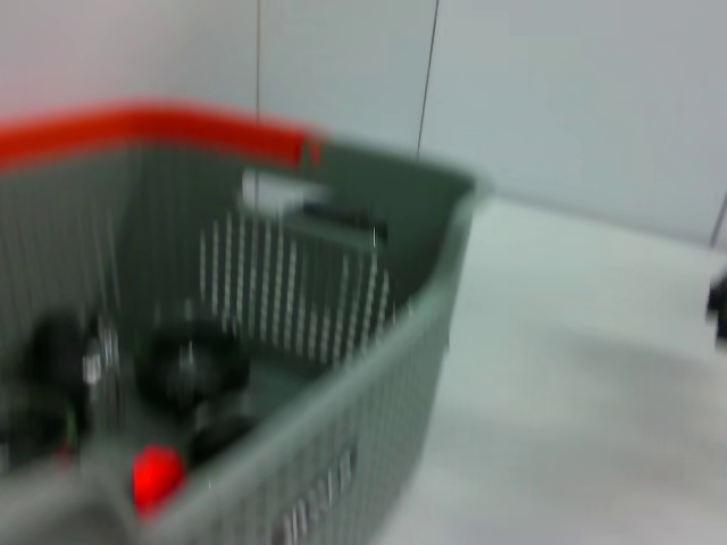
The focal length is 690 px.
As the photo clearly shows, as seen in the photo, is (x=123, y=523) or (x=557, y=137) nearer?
(x=123, y=523)

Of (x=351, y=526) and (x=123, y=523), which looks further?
(x=351, y=526)

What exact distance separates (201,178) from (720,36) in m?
0.603

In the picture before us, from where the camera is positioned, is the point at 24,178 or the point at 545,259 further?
the point at 545,259

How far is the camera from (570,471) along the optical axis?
442 mm

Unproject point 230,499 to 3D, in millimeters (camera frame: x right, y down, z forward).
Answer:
(-37, 65, 205)

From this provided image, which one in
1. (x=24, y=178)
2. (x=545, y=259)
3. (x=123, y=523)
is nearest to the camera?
(x=123, y=523)

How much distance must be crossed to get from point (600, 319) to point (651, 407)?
0.131m

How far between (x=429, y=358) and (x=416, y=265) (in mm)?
72

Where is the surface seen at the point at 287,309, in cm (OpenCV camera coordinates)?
(-4.7, 2.2, 47.2)

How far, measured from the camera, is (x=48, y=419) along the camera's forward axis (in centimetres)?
39.9

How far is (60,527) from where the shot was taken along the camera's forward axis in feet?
0.459

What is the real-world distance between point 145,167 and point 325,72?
0.903 ft

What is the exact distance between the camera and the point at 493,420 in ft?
1.585

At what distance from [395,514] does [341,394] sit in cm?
19.1

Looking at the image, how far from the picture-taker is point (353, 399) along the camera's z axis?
0.260 meters

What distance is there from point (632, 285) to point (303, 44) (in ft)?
1.312

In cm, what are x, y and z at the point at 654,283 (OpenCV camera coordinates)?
(30.6, 0.6, 71.4)

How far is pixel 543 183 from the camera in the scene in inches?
35.33

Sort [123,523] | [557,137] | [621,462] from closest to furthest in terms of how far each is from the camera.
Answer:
[123,523] → [621,462] → [557,137]

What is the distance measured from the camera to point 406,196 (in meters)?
0.394

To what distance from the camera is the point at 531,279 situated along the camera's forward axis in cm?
69.9

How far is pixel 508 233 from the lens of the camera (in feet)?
2.652
